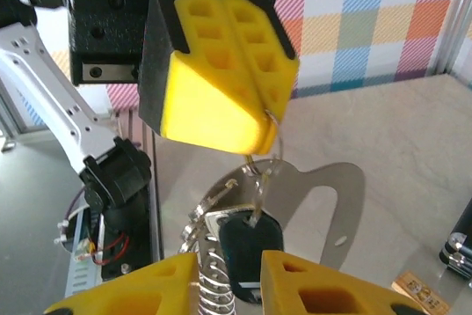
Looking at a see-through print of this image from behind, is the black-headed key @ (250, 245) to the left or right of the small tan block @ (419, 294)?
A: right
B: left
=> A
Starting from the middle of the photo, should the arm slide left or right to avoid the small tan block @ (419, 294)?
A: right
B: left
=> B
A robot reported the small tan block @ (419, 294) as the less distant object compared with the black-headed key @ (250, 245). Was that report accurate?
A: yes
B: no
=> B
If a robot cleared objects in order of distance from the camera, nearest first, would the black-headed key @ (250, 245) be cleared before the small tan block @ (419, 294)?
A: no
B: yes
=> B
